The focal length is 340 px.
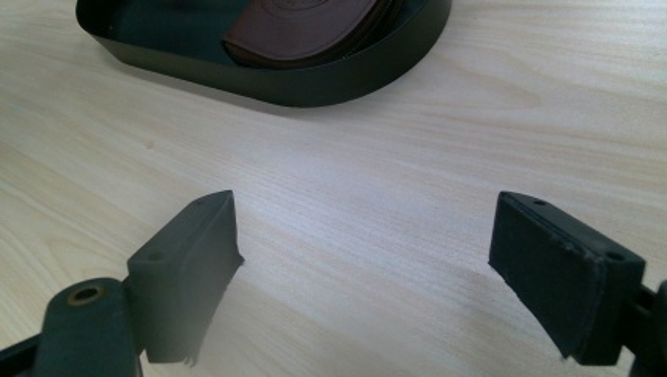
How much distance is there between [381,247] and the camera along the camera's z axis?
0.15 metres

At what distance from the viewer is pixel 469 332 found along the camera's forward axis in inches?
5.01

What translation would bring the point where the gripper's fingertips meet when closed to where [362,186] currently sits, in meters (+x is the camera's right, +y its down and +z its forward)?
(0.005, -0.007, 0.053)

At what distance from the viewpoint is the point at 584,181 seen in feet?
0.45

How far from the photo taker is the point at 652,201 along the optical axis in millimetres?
129

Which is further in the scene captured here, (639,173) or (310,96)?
(310,96)

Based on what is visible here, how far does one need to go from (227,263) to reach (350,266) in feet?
0.23

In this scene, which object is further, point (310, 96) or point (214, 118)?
point (214, 118)

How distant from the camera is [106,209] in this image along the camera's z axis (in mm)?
205

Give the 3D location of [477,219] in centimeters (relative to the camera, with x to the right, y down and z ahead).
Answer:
(6.1, 1.3, 14.4)

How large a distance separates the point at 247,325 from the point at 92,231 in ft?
0.40

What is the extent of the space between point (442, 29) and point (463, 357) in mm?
166

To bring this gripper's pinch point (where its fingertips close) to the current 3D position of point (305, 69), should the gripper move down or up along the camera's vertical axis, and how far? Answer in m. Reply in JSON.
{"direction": "up", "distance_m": 0.064}

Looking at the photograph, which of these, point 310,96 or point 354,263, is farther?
point 310,96

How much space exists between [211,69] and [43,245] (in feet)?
0.49

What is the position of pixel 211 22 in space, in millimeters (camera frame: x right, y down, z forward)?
(-91, -124, 256)

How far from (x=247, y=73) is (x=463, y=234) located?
135mm

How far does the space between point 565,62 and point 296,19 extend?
13.6cm

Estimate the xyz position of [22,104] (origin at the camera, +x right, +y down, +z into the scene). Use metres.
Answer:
(-0.259, -0.070, 0.284)

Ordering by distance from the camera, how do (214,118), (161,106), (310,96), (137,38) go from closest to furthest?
(310,96) < (214,118) < (161,106) < (137,38)

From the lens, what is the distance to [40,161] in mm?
244

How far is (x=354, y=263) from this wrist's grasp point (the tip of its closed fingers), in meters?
0.05

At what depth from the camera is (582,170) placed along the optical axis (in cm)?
14.0

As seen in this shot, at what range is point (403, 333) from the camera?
0.13 metres

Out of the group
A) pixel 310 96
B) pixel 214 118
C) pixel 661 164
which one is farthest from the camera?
pixel 214 118

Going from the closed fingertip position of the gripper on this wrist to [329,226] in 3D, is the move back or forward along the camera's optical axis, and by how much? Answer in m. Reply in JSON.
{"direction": "forward", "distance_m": 0.048}

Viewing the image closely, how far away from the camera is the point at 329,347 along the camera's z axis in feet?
0.45
